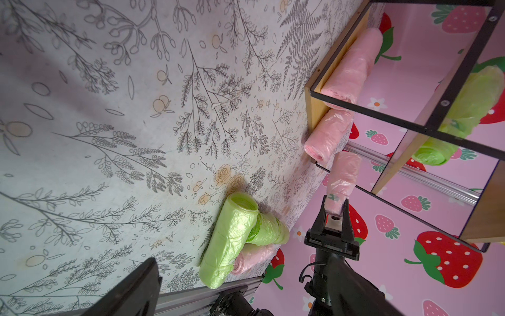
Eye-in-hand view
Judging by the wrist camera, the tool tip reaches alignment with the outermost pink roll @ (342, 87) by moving up.
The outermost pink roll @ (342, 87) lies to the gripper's right.
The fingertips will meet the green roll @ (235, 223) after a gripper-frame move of 1.4cm left, 8.9cm down and 12.0cm forward.
